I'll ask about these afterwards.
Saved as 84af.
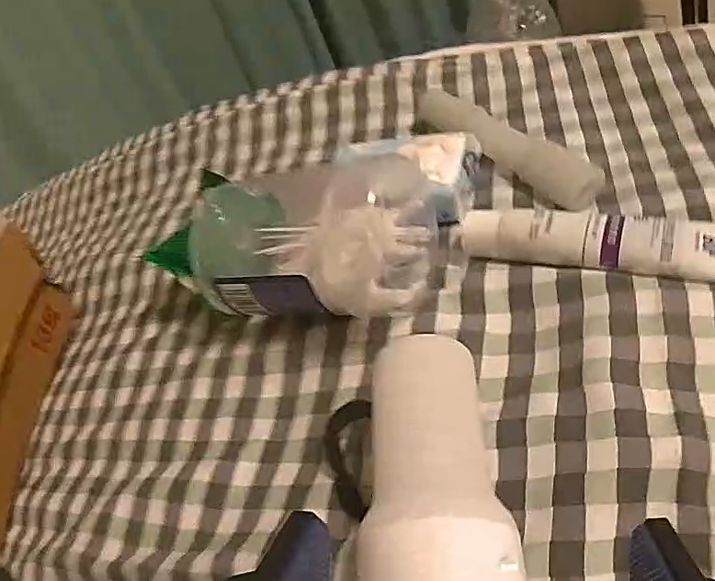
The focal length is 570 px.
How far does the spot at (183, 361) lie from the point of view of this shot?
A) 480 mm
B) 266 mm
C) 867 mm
B
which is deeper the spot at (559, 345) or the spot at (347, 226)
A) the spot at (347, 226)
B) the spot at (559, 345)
A
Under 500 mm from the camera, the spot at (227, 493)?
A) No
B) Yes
B
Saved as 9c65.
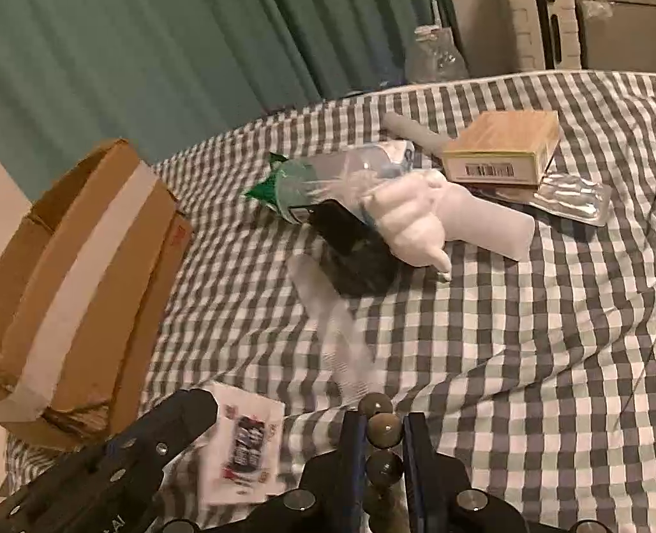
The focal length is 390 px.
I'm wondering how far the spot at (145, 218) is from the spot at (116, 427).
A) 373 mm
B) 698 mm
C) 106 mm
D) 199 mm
D
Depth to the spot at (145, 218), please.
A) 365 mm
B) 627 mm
A
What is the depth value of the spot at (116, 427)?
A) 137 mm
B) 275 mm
B
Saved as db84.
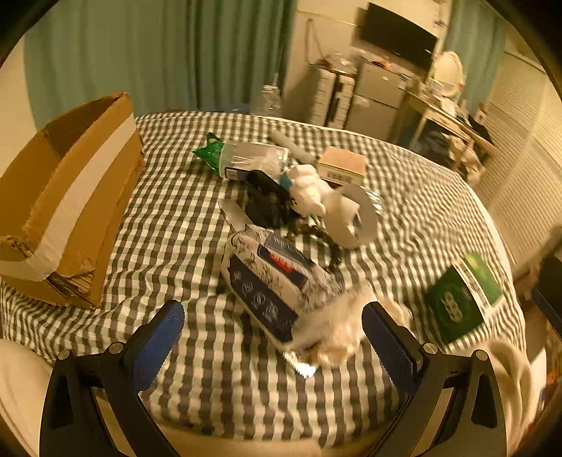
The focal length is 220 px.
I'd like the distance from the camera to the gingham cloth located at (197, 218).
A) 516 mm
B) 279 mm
B
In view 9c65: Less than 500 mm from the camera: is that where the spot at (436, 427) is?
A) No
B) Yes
B
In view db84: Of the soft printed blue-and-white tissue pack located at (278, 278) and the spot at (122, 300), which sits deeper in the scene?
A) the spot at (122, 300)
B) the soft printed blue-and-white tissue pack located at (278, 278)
A
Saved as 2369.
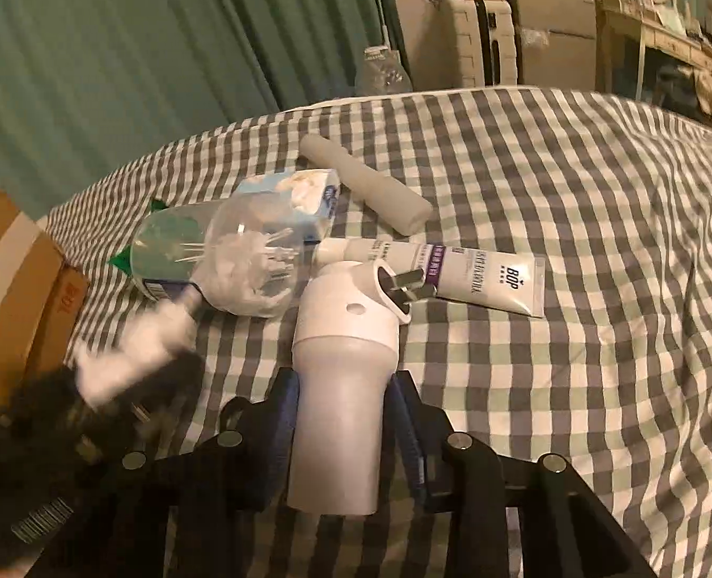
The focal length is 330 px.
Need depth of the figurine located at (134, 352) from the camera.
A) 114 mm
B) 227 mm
A
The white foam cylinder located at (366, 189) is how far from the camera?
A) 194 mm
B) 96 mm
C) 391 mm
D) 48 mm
A
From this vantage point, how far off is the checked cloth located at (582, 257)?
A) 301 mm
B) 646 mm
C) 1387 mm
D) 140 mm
D
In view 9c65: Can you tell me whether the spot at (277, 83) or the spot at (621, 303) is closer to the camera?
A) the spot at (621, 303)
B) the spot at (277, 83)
A
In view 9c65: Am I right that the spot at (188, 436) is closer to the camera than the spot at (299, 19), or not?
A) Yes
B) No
A
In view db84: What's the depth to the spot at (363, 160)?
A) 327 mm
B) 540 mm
A
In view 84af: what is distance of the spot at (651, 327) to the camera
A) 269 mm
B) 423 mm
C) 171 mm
C
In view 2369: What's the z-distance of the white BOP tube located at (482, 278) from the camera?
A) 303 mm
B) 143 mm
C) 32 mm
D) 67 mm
B
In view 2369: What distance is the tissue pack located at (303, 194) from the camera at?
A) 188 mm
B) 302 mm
A
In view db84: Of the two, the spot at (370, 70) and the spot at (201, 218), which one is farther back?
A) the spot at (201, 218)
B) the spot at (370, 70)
B
